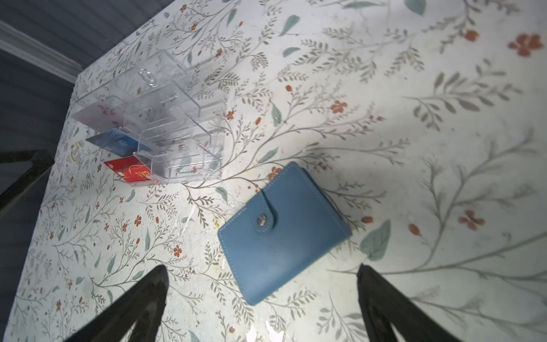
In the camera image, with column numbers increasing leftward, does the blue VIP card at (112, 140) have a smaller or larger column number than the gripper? larger
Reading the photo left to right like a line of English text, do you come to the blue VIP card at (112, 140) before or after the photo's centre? before
